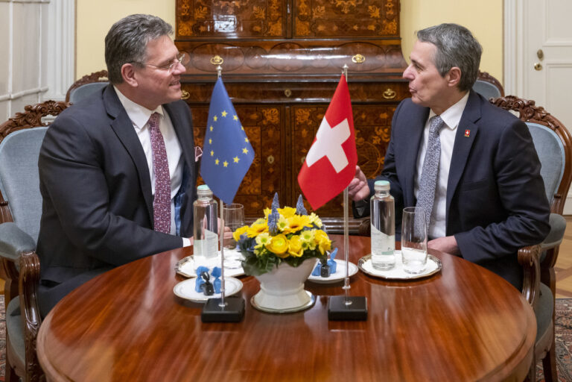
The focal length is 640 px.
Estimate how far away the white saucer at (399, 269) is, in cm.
159.6
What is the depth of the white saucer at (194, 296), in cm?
146.3
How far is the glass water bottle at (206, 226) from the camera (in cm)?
157.1
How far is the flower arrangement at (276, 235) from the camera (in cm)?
127.1
